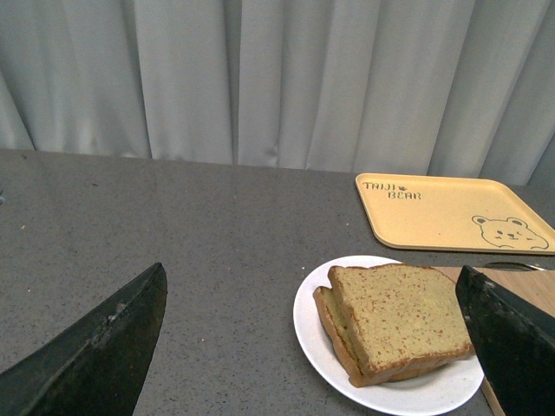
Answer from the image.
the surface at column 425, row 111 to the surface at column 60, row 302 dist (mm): 660
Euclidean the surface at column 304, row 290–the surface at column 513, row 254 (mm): 371
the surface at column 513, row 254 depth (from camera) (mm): 543
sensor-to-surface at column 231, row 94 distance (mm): 673
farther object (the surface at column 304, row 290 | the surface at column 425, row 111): surface at column 425, row 111
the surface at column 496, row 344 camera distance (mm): 83
